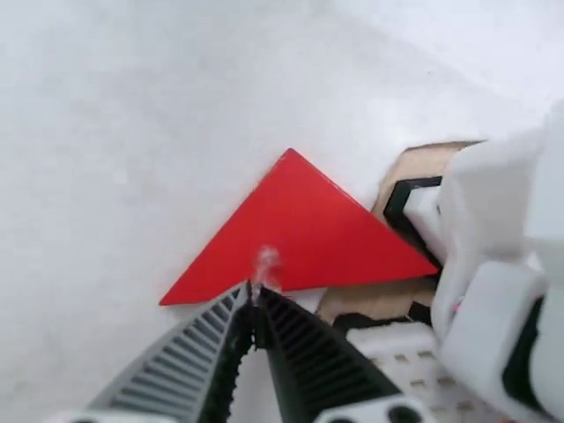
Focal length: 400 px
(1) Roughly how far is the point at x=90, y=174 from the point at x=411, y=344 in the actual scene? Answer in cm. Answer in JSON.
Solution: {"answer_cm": 11.2}
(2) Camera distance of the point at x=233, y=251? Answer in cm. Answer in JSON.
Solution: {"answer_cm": 13.1}
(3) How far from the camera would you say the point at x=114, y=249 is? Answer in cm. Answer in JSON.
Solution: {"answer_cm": 13.0}
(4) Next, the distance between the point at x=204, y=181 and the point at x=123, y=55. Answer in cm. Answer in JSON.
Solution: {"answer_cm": 4.5}
